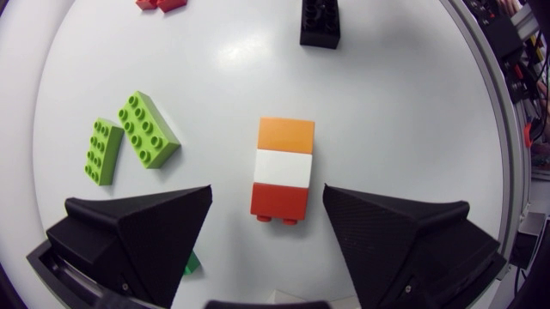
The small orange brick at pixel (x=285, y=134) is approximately 1.8 centimetres in width.
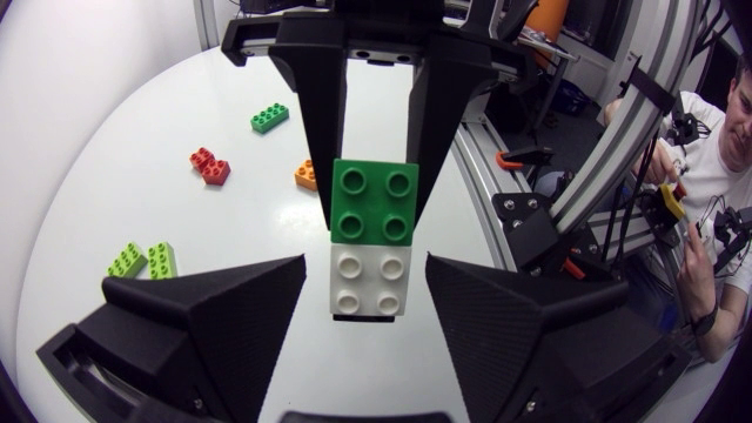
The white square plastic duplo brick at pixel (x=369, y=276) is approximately 2.9 centimetres in width.
